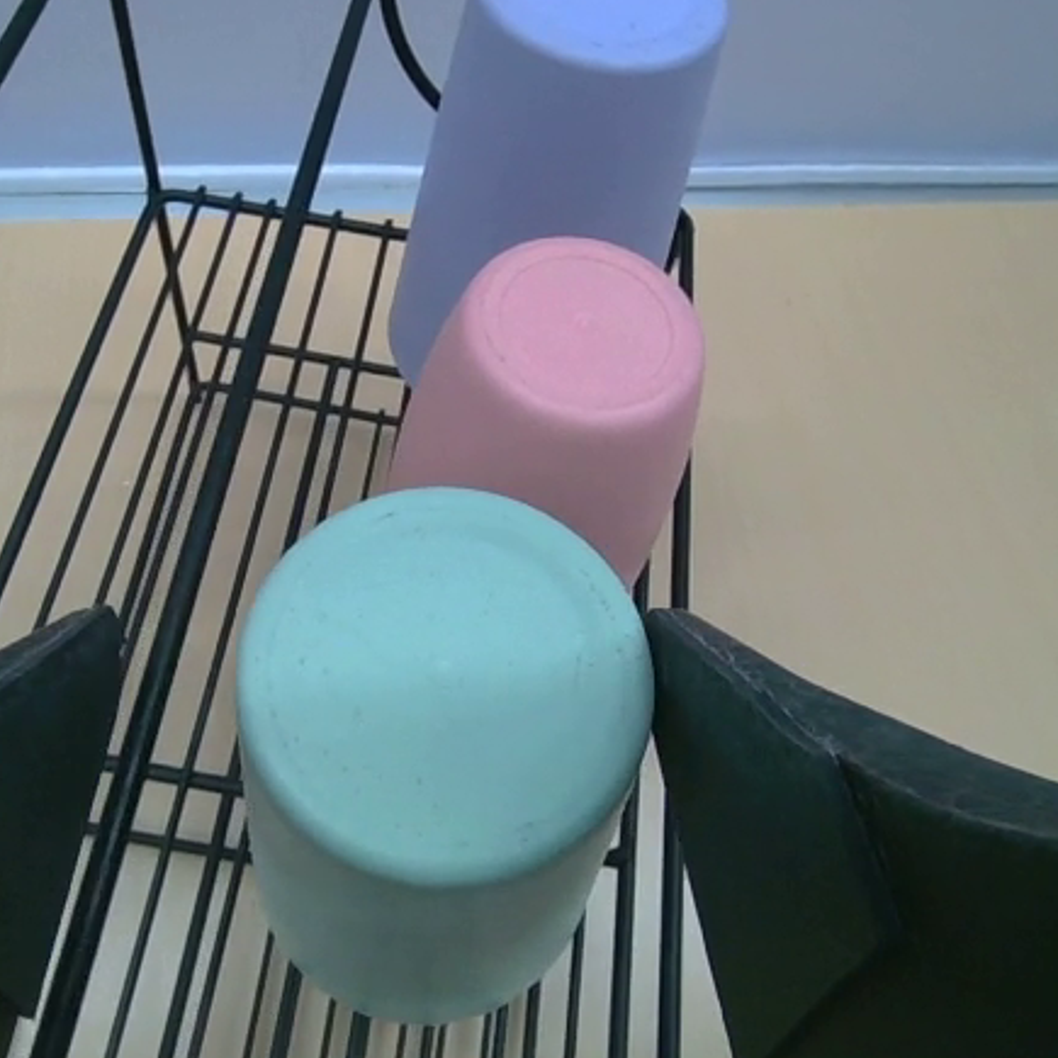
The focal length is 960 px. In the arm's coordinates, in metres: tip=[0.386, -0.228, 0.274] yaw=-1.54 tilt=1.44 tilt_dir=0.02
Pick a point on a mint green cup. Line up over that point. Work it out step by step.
Mint green cup: at (443, 755)
Going straight down, the gripper lands at: (380, 627)
Gap right in the image ~ 0.007 m
Gap up in the image ~ -0.024 m
Image right, in the arm's axes = (cos(yaw), sin(yaw)) = (cos(-1.54), sin(-1.54)) = (0.031, -1.000)
Image up, in the arm's axes = (-sin(yaw), cos(yaw)) = (1.000, 0.031)
Move = gap right * image right + gap up * image up = 0.007 * (0.031, -1.000) + (-0.024) * (1.000, 0.031) = (-0.024, -0.008) m
Goal = tip + move = (0.386, -0.228) + (-0.024, -0.008) = (0.362, -0.236) m
Distance to move = sqrt((-0.024)**2 + (-0.008)**2) = 0.025 m
Lined up already (within 0.02 m)? 0.025 >= 0.02, so no
